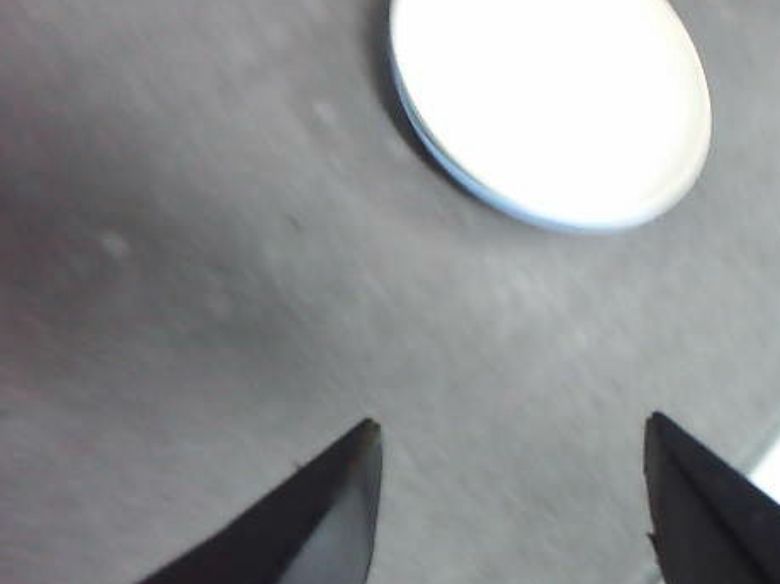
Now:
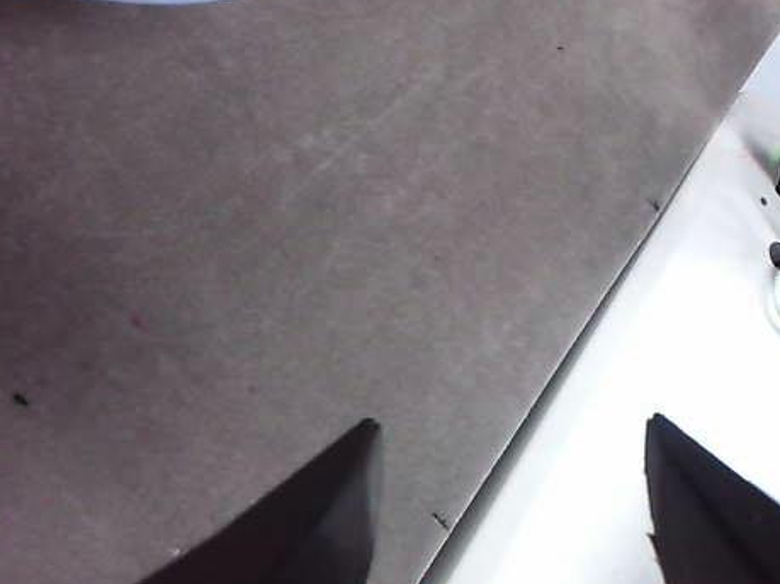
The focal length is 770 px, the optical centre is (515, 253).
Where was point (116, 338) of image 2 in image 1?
hidden
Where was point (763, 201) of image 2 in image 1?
out of view
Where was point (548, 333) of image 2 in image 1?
hidden
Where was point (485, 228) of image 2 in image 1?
[663, 365]
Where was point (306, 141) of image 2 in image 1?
[523, 285]
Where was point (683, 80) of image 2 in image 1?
out of view
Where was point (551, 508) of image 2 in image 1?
out of view
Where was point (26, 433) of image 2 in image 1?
hidden
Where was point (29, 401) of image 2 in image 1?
hidden
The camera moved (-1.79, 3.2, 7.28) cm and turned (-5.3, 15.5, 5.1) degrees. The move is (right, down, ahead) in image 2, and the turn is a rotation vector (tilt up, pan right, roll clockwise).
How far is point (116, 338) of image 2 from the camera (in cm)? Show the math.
In image 1: hidden, so can't triangulate
Depth: about 27.2 cm
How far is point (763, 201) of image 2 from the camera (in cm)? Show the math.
In image 1: out of view, so can't triangulate
Depth: about 50.1 cm
